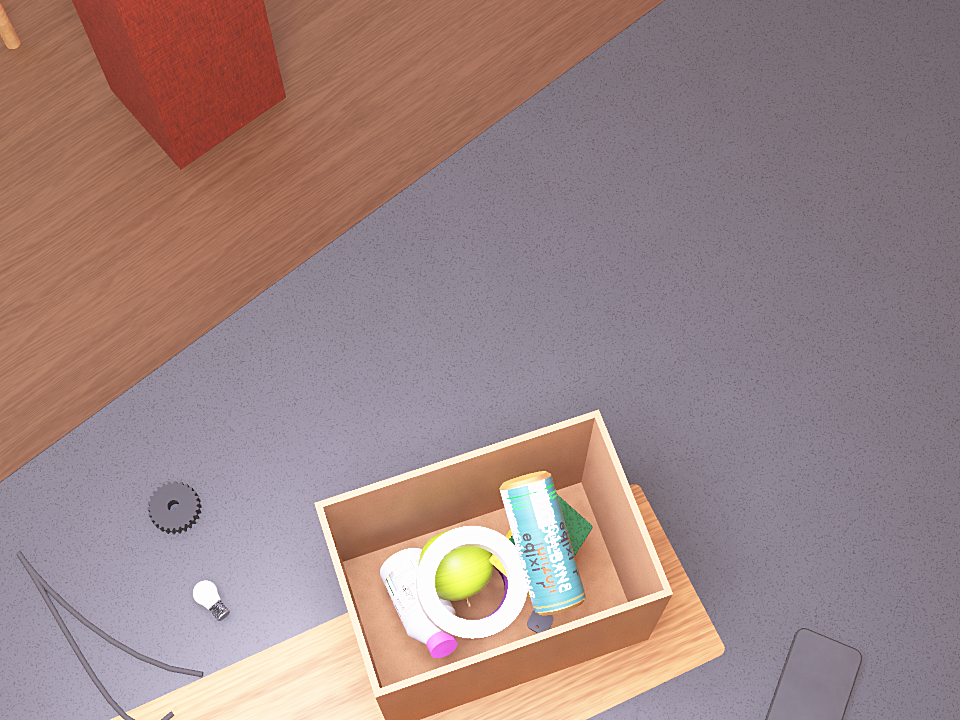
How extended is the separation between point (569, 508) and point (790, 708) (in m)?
0.324

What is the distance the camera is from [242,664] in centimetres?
155.5

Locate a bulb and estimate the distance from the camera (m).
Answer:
(210, 599), 1.559 m

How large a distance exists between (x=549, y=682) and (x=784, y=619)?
0.890 ft

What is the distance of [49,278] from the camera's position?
2.548m

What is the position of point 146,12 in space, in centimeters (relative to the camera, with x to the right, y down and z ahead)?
(-52.5, -54.7, 222.8)

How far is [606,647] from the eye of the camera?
1516 millimetres

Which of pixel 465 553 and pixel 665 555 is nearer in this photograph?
pixel 465 553

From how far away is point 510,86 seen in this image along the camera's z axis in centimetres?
270.1

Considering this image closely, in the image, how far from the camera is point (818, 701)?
153.0 cm

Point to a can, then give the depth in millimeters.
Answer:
[543, 543], 1372 millimeters

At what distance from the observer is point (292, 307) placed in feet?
5.641

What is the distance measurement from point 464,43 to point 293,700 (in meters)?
1.560

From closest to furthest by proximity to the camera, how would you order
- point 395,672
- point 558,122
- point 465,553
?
1. point 465,553
2. point 395,672
3. point 558,122

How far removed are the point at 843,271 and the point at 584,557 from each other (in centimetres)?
48.7

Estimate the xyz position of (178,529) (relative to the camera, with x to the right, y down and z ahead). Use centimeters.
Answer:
(-34.0, 19.1, 159.8)

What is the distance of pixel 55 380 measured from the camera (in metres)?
2.473

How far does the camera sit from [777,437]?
65.13 inches

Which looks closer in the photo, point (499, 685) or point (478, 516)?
point (499, 685)
